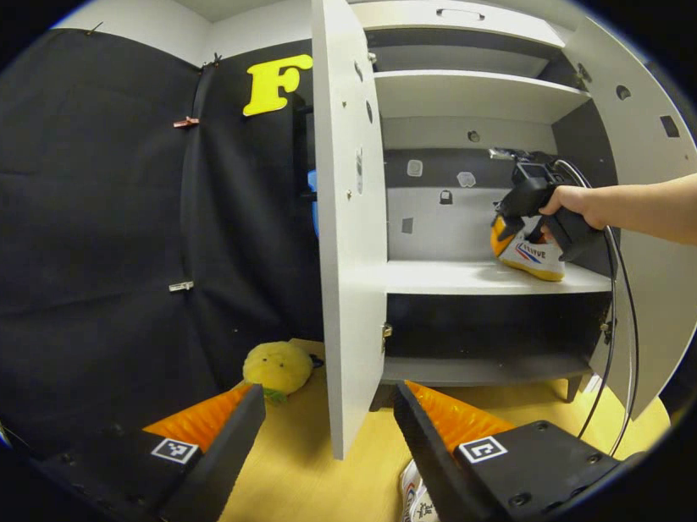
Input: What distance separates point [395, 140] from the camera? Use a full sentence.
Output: Seen from the camera, point [395, 140] lies at a depth of 657 mm.
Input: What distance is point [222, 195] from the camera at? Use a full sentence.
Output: Seen from the camera, point [222, 195] lies at a depth of 856 mm.
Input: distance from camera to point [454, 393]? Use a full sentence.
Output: The distance from the camera to point [454, 393] comes out to 516 mm.
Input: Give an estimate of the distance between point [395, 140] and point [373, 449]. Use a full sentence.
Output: Between point [395, 140] and point [373, 449], the distance is 805 mm.
